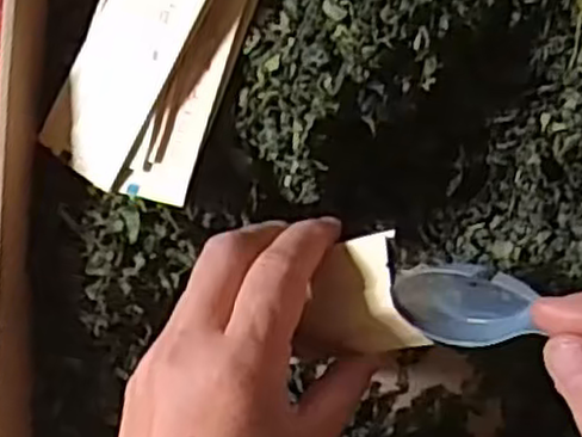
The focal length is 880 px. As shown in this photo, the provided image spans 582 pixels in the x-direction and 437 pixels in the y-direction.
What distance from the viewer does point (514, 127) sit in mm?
404

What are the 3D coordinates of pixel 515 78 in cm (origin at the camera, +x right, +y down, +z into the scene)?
(10.3, -6.4, 39.9)

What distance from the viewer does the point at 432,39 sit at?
37.2cm

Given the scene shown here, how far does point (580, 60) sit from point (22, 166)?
25.2 centimetres

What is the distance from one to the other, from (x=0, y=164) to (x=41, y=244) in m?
0.041

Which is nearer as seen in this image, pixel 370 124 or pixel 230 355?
pixel 230 355

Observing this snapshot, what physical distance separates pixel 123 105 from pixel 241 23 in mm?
65

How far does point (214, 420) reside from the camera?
30.3 centimetres

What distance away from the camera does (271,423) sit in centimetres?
31.9

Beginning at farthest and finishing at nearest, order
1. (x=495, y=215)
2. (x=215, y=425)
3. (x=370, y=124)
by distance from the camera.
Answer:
1. (x=495, y=215)
2. (x=370, y=124)
3. (x=215, y=425)

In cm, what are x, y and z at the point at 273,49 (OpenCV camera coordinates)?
(-0.7, -7.4, 39.2)

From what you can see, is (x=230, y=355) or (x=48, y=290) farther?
(x=48, y=290)

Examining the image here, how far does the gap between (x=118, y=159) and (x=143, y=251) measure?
4.3 centimetres

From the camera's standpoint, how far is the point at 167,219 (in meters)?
0.410

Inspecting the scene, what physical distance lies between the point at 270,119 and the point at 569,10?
0.144 metres

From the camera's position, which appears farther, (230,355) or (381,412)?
(381,412)

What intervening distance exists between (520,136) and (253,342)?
0.568 ft

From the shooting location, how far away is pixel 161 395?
0.313 meters

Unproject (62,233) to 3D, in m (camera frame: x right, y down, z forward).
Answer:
(-0.103, 0.007, 0.413)

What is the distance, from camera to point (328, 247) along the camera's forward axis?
34.1cm

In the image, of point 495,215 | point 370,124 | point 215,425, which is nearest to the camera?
point 215,425

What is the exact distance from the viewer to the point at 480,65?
39.4 cm

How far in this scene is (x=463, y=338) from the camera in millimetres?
322
